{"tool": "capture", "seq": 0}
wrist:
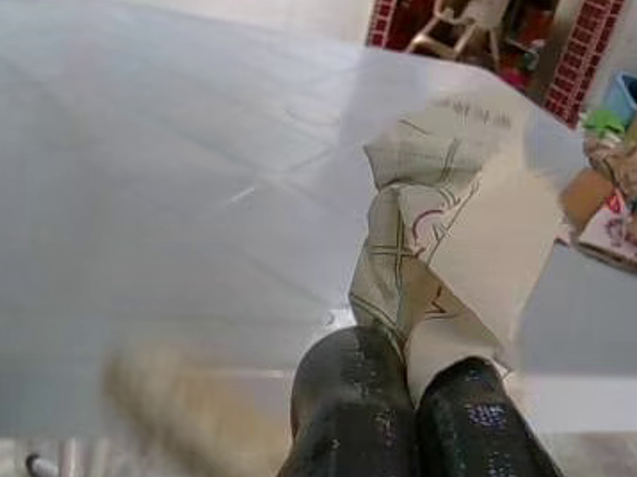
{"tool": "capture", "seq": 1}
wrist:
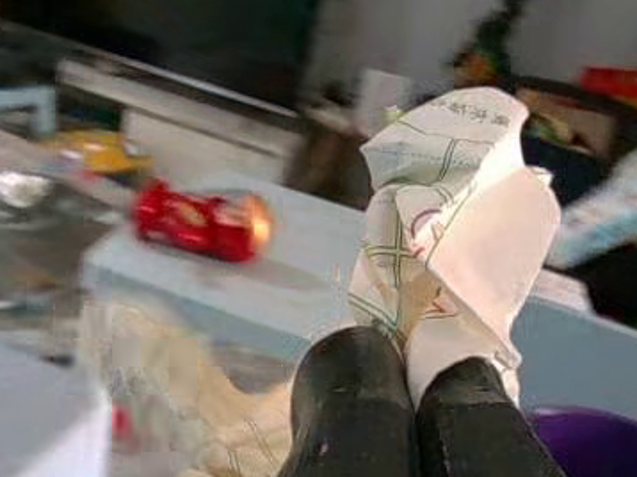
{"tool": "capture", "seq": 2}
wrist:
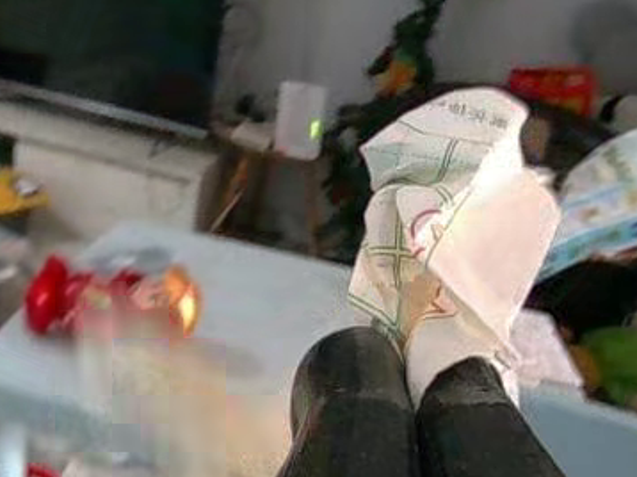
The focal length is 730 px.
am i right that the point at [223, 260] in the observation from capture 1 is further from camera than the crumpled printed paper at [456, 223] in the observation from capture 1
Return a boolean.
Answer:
True
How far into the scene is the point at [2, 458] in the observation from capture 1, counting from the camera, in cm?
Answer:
26.8 centimeters
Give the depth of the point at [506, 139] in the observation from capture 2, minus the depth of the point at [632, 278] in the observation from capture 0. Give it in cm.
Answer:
-39.6 centimeters
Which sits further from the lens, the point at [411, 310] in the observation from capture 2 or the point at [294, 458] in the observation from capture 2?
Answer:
The point at [411, 310] in the observation from capture 2
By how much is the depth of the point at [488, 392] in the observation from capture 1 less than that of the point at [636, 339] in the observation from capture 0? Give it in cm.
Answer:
34.5 centimeters
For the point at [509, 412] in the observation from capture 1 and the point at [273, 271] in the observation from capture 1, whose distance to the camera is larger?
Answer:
The point at [273, 271] in the observation from capture 1
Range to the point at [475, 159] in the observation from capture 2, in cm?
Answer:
11.3 centimeters
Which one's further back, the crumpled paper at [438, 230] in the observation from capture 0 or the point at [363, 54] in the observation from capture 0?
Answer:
The point at [363, 54] in the observation from capture 0
